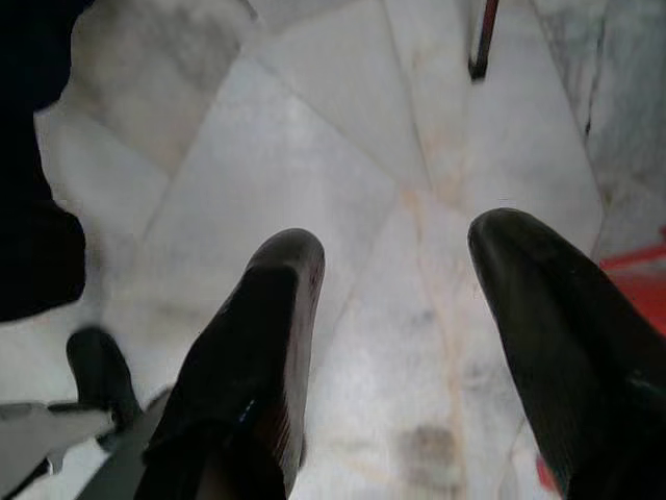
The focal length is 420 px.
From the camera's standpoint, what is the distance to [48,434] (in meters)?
0.465

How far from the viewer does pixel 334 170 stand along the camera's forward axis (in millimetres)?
627

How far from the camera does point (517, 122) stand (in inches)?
25.26

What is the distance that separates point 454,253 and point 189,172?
1.338 feet

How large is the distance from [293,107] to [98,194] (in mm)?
313

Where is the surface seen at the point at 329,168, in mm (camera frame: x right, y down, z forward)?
(-7, -108, 627)

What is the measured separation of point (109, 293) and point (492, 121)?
620 millimetres

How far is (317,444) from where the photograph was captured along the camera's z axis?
59.9 cm

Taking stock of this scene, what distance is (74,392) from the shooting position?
0.590 metres

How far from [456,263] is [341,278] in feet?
0.563

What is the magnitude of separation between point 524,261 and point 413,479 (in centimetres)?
62.9

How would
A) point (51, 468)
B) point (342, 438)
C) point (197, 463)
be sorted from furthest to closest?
point (342, 438) > point (51, 468) > point (197, 463)

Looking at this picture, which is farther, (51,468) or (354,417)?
(354,417)

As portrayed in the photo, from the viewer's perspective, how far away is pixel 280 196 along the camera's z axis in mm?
621

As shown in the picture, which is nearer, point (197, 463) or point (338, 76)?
point (197, 463)

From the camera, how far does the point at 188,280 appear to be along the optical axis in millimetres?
607

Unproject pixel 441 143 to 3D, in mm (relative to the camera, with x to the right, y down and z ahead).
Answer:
(162, -147, 635)

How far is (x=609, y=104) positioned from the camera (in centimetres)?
65.3

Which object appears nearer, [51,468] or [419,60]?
[51,468]

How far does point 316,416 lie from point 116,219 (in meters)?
0.406

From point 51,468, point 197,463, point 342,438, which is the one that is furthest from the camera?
point 342,438

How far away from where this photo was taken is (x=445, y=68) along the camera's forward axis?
644 mm

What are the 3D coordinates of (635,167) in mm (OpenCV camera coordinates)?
(463, -113, 646)
